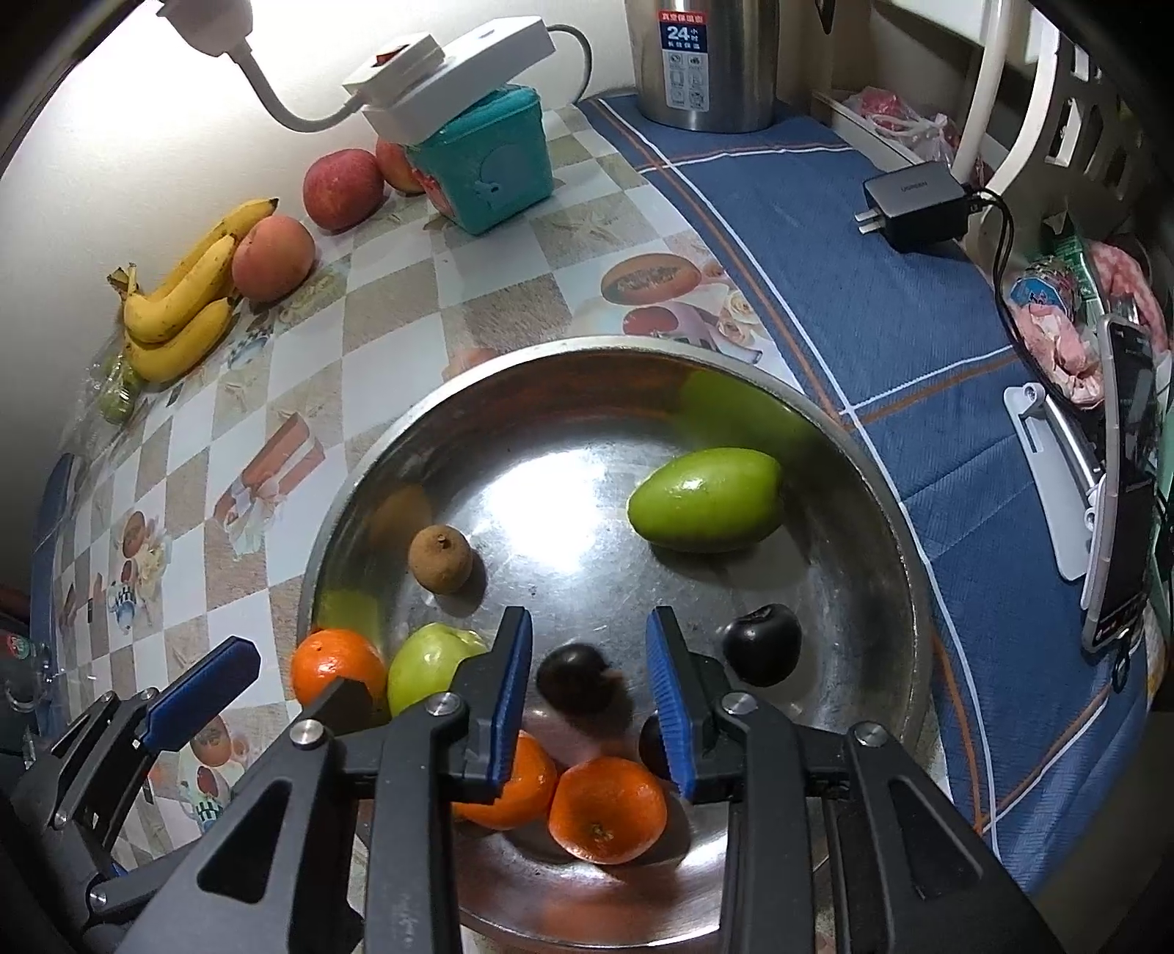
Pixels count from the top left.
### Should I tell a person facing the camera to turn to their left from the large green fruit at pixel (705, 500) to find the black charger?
yes

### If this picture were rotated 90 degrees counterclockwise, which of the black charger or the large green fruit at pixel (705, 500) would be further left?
the black charger

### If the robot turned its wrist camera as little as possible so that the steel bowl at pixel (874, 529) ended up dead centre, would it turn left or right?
right

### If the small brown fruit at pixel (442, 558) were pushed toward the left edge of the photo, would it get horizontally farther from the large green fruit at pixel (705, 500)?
yes

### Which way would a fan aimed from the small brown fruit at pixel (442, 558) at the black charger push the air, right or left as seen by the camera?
right

